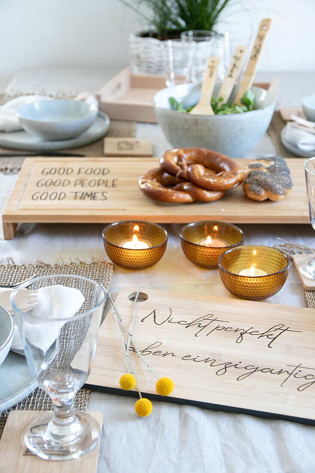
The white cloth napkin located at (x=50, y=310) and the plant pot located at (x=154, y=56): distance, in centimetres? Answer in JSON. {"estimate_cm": 111.4}
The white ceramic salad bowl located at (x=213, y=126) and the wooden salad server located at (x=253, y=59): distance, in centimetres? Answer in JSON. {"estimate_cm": 20.0}
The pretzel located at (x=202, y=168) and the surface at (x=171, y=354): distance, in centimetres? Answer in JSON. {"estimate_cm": 38.9}
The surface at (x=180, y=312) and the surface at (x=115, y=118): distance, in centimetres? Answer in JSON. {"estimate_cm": 82.6}
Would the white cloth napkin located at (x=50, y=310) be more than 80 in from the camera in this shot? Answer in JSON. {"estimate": false}
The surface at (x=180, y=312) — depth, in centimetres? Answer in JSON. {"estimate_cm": 98.6}
